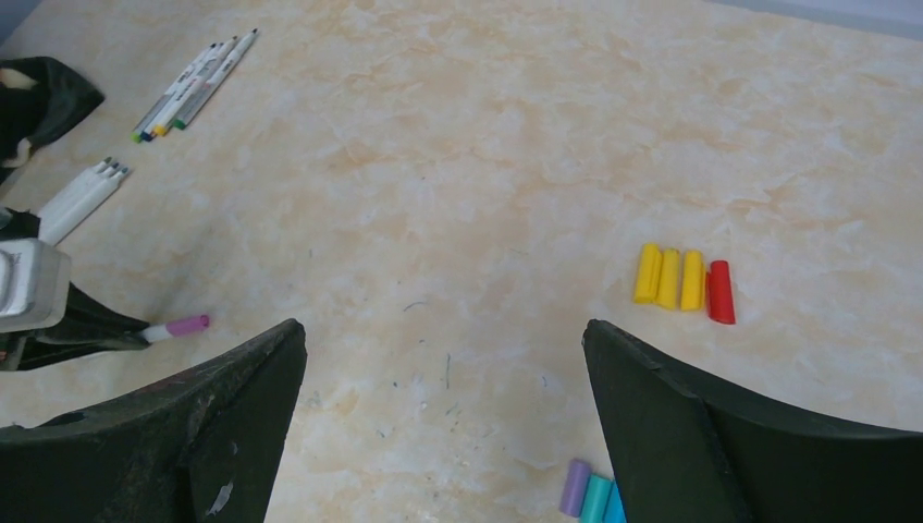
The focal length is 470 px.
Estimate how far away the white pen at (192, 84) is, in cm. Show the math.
Real span ≈ 12.4 cm
Edges: (156, 132), (227, 41)
Span in pixels = sqrt((227 - 156)^2 + (132 - 41)^2) = 115 px
Distance = focal length * real span / span in pixels = 470 * 12.4 / 115 = 50.7 cm
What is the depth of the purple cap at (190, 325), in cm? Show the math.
Real span ≈ 3.3 cm
Edges: (167, 330), (209, 321)
Span in pixels = sqrt((209 - 167)^2 + (330 - 321)^2) = 43 px
Distance = focal length * real span / span in pixels = 470 * 3.3 / 43 = 36.1 cm
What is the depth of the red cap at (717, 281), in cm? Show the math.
Real span ≈ 4.1 cm
Edges: (715, 260), (722, 322)
Span in pixels = sqrt((722 - 715)^2 + (322 - 260)^2) = 62 px
Distance = focal length * real span / span in pixels = 470 * 4.1 / 62 = 31.1 cm
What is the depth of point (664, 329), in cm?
30.7
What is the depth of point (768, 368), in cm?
28.6
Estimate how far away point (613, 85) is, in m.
0.383
